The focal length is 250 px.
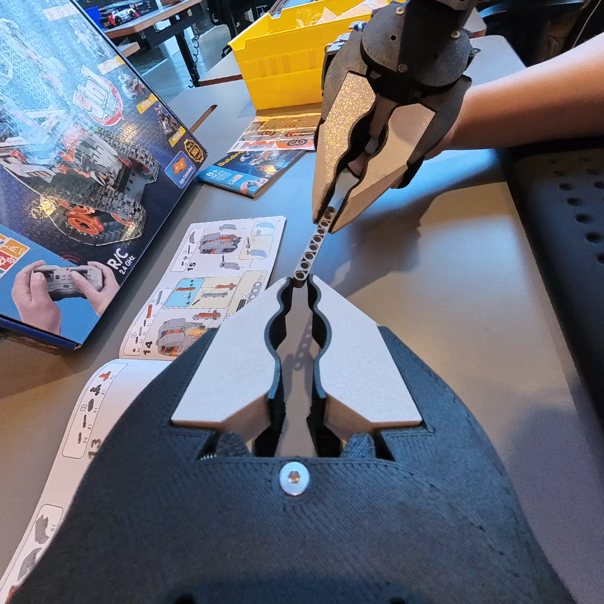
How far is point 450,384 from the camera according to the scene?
0.168 m

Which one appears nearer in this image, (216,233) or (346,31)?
(216,233)

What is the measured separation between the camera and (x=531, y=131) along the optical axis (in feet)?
0.799

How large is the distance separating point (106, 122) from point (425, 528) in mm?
390

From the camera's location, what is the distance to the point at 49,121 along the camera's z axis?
0.741 ft

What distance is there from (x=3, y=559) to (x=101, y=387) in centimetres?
10.6

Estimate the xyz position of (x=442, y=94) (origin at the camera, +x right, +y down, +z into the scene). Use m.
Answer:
(0.093, -0.138, 0.168)

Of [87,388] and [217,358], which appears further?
[87,388]

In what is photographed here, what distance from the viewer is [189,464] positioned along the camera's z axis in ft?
0.184

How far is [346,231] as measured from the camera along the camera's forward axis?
0.883ft

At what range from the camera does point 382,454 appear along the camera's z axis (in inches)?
2.37

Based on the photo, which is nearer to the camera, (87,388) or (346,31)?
(87,388)

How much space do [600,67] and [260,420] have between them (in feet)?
1.211

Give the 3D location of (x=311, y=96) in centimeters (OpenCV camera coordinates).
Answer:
(1.8, -38.1, 47.1)

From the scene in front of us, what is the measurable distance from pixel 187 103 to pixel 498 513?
0.846m

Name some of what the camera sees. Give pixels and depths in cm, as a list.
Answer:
- yellow bin [284, 65]: 43.8 cm
- sticker sheet [278, 134]: 42.7 cm
- grey bench [425, 294]: 21.0 cm

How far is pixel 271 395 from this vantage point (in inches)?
2.79

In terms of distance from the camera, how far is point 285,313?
11.8 cm
